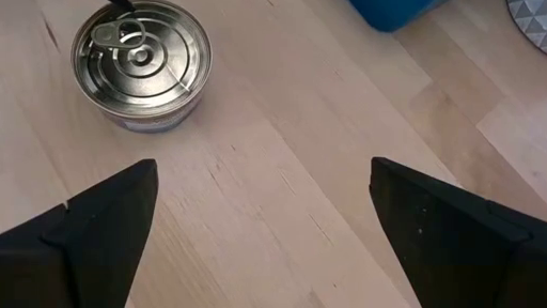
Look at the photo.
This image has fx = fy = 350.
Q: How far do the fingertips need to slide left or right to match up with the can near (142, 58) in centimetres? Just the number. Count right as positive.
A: -6.7
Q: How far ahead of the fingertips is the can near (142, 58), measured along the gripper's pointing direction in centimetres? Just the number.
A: 11.6
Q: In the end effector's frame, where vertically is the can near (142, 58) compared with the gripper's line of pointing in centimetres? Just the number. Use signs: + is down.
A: -1.3
